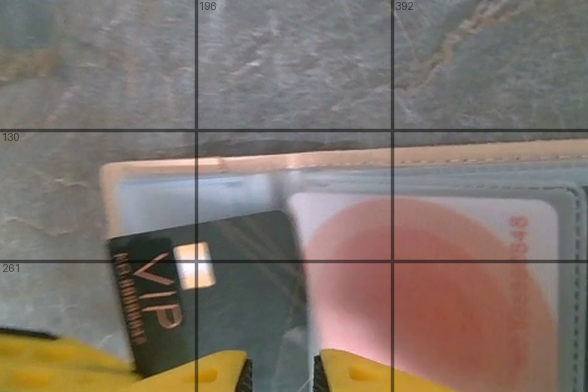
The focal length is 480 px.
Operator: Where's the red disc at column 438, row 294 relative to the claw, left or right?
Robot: right
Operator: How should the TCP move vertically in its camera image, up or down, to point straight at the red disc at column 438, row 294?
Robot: up
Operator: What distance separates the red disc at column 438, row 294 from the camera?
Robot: about 3.7 in
